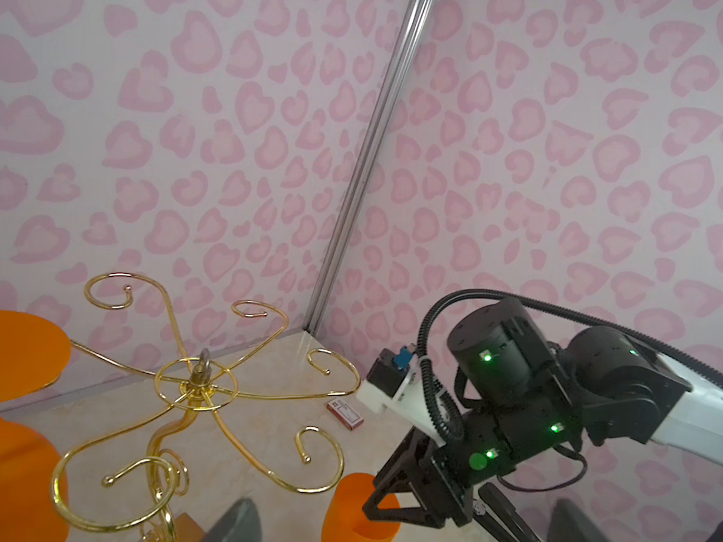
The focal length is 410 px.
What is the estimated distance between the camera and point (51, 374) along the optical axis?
252 millimetres

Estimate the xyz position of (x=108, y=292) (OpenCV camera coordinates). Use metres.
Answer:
(-0.379, 0.032, 0.663)

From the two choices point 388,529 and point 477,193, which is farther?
point 477,193

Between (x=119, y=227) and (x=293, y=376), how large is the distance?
1.345ft

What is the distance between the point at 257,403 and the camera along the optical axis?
30.39 inches

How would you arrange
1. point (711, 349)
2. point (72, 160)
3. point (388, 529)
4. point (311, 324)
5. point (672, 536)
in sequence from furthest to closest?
point (311, 324)
point (672, 536)
point (711, 349)
point (72, 160)
point (388, 529)

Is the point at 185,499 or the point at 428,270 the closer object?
the point at 185,499

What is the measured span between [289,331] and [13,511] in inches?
29.27

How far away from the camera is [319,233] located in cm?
95.6

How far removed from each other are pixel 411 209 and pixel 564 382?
0.637 meters

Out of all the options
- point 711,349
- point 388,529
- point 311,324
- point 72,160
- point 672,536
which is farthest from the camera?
point 311,324

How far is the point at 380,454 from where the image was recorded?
0.757 m

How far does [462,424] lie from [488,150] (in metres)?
0.583

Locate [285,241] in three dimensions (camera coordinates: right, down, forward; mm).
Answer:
(-158, -57, 891)

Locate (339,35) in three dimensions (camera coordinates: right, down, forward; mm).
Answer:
(-35, -392, 754)

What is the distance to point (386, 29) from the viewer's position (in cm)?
82.1

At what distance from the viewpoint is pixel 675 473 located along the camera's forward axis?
2.043 feet

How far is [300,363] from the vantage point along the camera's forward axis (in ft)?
2.988

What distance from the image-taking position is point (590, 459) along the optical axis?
70.2cm

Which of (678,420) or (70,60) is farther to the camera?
(70,60)

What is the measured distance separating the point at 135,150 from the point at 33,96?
0.118m

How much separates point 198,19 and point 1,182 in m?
0.302

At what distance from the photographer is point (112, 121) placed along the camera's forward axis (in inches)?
22.30
